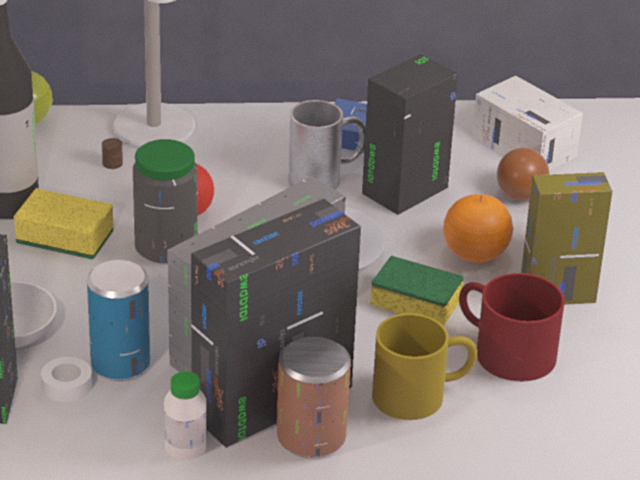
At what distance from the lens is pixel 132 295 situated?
2.030 meters

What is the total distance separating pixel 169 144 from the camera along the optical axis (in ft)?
7.350

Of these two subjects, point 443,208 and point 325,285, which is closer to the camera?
point 325,285

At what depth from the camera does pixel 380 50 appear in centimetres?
288.7

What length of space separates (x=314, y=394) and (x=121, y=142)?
2.011ft

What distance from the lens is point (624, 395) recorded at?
2.105 metres

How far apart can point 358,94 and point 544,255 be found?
804 millimetres

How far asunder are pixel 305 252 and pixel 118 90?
1.026 metres

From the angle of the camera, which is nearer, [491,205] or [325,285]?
[325,285]

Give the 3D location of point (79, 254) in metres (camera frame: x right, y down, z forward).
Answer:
(-0.287, 0.017, 2.278)

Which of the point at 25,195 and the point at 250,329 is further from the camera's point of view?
the point at 25,195

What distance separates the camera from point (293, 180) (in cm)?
240.7

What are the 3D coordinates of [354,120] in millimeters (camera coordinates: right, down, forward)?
(43, -150, 2393)

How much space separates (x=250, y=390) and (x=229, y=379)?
0.128 feet

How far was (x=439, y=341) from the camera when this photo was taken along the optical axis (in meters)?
2.068

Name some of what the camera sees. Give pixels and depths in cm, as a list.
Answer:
- box [526,121]: 243.6 cm

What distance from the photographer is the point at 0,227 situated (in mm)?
2325

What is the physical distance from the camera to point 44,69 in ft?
9.385
